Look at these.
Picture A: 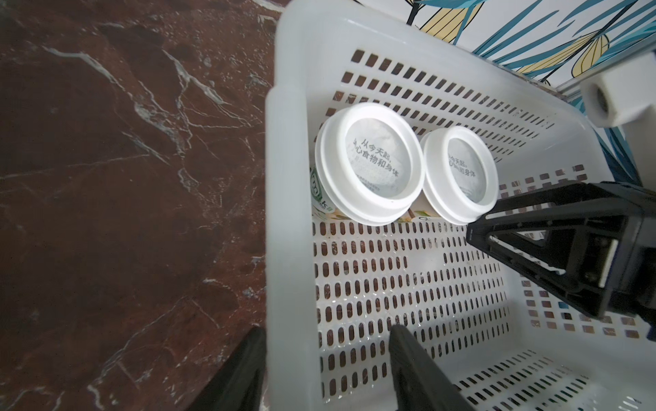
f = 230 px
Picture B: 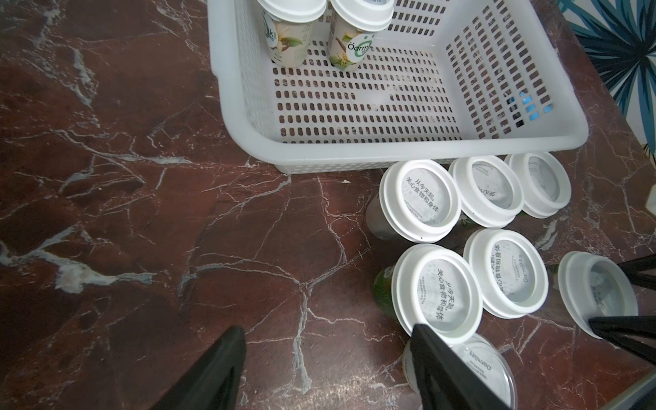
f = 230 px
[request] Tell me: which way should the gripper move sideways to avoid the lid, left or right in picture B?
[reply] Left.
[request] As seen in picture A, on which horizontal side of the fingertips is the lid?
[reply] Right.
